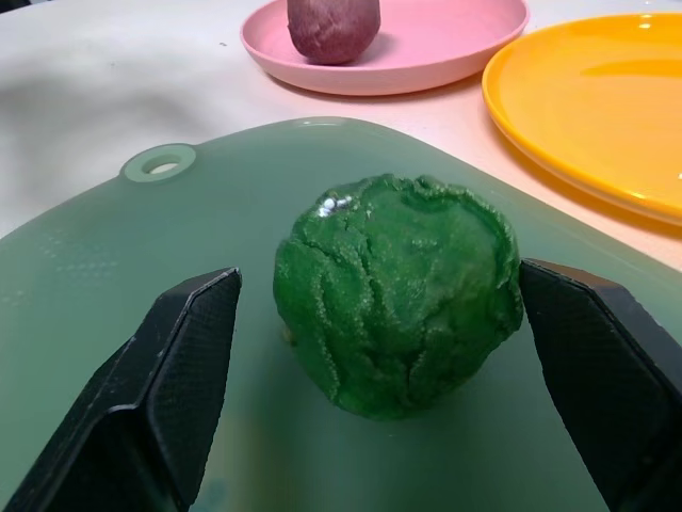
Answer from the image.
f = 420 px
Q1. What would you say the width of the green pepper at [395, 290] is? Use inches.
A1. 2.2

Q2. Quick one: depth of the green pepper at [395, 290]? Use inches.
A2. 3.3

